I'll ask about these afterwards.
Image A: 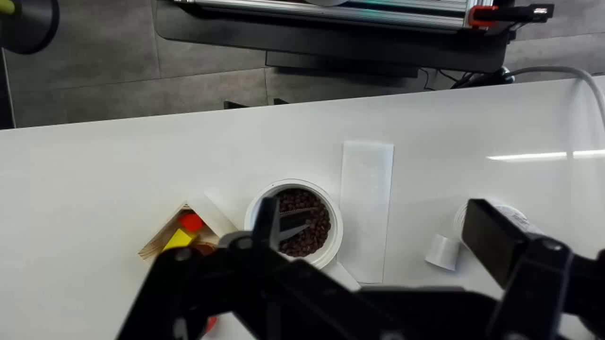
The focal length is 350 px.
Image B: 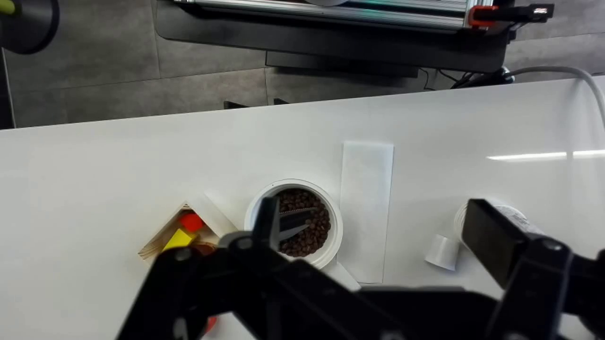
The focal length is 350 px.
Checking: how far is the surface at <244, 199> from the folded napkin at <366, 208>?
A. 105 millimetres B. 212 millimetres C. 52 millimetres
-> B
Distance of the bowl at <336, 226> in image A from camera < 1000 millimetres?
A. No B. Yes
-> B
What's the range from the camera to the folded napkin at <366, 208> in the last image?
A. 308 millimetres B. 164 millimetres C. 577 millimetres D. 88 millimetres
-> C
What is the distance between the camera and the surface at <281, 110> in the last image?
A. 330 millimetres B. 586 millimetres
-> B
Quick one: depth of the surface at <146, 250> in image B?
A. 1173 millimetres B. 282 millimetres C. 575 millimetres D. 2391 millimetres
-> C
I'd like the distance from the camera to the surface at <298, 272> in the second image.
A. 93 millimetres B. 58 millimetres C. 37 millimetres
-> A
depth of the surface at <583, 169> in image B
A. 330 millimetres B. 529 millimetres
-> B
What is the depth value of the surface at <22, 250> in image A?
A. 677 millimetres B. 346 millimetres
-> A
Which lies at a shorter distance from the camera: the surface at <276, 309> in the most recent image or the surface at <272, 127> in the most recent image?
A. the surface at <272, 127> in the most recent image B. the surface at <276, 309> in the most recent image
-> B
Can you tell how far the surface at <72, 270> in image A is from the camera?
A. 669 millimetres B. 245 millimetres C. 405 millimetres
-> A
